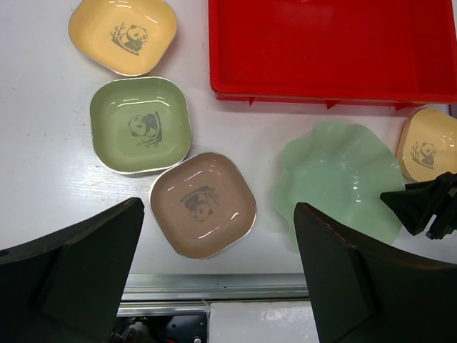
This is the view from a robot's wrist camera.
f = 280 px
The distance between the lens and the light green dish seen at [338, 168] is 49.9 cm.
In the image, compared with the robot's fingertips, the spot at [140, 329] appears lower.
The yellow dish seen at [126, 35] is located 42.5 cm from the end effector's fingertips.
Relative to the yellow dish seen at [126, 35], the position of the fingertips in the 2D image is lower.
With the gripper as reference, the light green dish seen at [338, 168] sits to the right.
